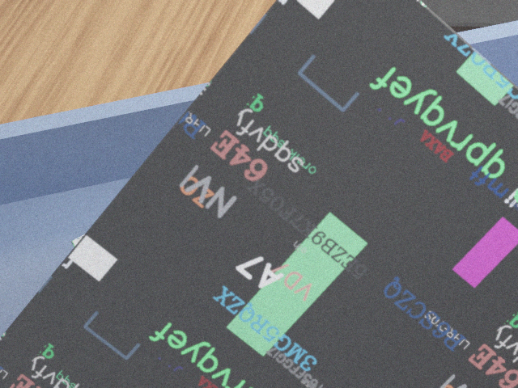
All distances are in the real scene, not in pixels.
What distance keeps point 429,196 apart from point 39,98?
39.0 centimetres

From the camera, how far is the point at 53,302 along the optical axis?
12.47 inches

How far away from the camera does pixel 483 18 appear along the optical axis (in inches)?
24.28

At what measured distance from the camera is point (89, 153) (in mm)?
528

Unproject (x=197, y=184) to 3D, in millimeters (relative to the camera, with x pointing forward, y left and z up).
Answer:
(303, 23, 4)

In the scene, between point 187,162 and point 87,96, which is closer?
point 187,162

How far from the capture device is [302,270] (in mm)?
309

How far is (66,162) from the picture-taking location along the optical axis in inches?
20.91

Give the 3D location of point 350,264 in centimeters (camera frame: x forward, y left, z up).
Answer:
(30.8, -3.5, -2.7)

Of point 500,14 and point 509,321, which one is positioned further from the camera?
point 500,14

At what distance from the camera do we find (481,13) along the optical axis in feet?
2.032

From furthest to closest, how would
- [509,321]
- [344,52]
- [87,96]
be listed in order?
1. [87,96]
2. [509,321]
3. [344,52]

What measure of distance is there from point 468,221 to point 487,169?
0.068 ft

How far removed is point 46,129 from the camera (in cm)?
49.8

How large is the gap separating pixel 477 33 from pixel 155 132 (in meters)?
0.221

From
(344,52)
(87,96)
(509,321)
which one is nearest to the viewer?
(344,52)

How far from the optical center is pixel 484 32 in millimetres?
527

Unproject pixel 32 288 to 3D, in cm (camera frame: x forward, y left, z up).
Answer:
(52.2, 14.7, -6.2)

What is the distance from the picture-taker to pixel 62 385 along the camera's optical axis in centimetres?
32.5

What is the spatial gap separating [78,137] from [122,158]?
40 millimetres

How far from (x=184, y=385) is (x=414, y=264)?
0.104 m

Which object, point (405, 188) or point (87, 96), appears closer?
point (405, 188)

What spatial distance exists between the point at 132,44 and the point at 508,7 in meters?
0.295
